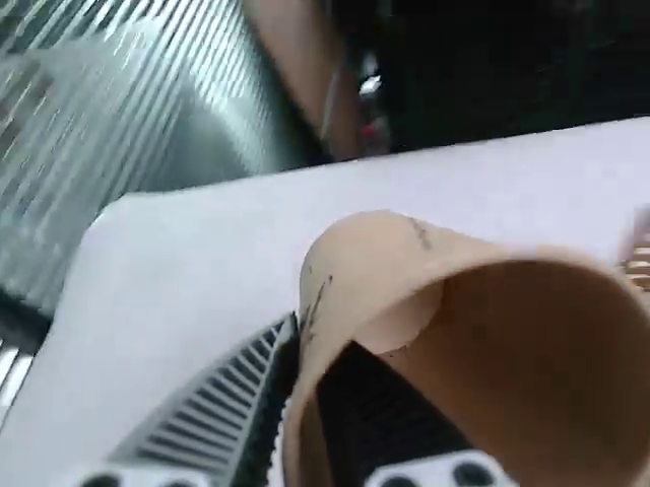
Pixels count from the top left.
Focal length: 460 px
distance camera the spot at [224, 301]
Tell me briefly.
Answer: 0.492 m.
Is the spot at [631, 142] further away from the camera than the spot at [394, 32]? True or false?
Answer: false
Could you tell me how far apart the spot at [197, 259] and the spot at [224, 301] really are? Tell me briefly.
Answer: About 0.077 m.
